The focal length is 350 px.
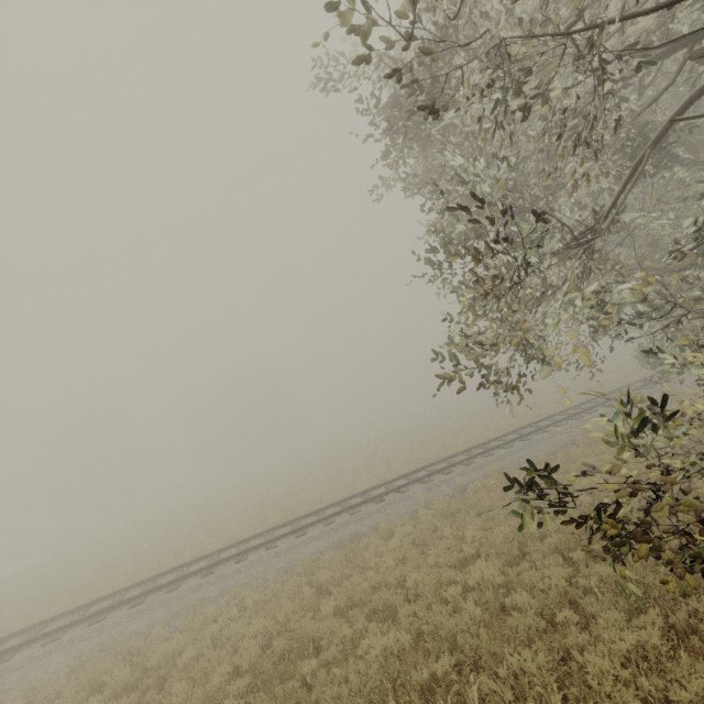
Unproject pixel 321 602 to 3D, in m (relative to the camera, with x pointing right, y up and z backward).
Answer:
(-0.73, -6.02, -8.46)

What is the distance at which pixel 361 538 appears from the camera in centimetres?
1166

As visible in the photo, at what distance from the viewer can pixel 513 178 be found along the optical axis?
7418 millimetres

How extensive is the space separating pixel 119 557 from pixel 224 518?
6099 mm

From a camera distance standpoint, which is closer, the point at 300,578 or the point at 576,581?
the point at 576,581

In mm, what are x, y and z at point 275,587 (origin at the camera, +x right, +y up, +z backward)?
(-2136, -6593, -9836)

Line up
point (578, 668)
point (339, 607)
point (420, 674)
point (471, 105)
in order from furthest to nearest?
point (339, 607) → point (420, 674) → point (578, 668) → point (471, 105)

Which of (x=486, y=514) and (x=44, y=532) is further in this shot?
(x=44, y=532)

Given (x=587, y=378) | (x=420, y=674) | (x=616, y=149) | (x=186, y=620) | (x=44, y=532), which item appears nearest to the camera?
(x=420, y=674)

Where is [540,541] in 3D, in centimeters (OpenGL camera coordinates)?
(463, -466, -864)

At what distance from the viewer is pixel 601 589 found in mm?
6223

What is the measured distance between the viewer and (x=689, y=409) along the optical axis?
402 centimetres

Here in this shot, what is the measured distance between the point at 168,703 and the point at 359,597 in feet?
13.1

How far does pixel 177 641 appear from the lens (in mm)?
8180

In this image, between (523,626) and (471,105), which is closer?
(471,105)

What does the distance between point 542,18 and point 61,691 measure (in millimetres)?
18170

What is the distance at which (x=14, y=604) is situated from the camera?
17.4m

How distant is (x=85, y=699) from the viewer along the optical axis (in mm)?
7707
